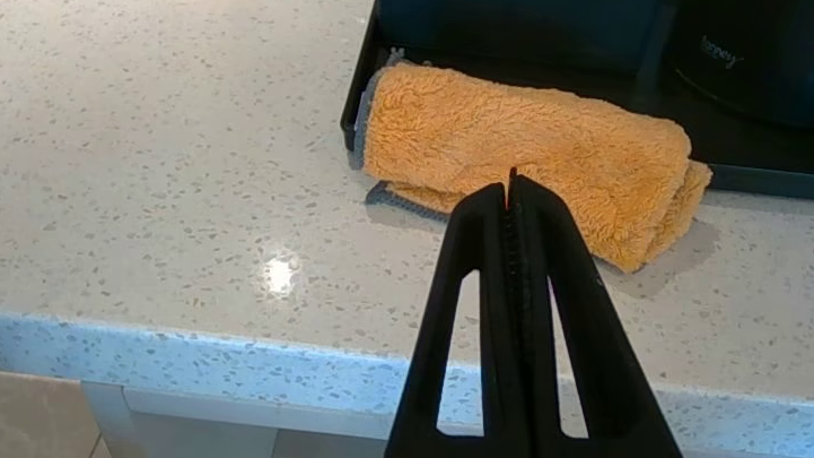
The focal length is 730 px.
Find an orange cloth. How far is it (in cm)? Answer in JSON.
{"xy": [531, 152], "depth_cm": 32.0}
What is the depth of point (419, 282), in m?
0.310
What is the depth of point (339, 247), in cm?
32.0
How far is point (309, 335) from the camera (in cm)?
28.5
